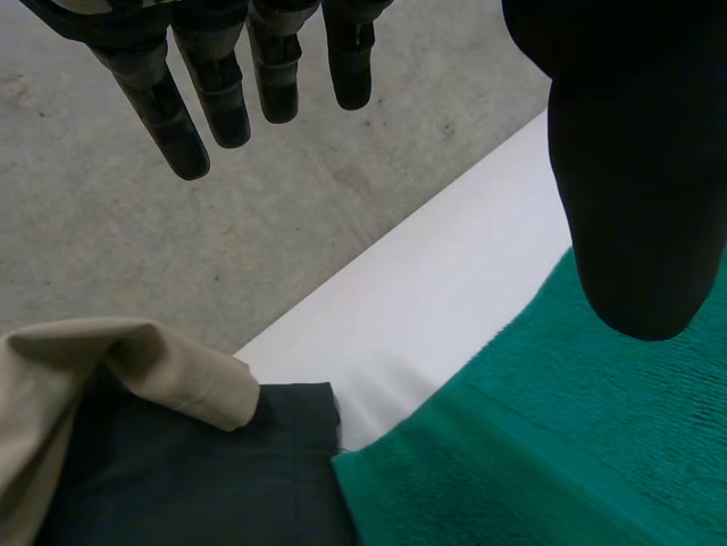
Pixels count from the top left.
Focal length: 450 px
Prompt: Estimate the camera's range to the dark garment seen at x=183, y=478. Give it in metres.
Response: The depth is 0.232 m.

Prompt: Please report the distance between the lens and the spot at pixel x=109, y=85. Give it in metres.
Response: It's roughly 0.537 m from the lens.

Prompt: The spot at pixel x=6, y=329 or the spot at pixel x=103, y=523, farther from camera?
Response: That's the spot at pixel x=6, y=329.

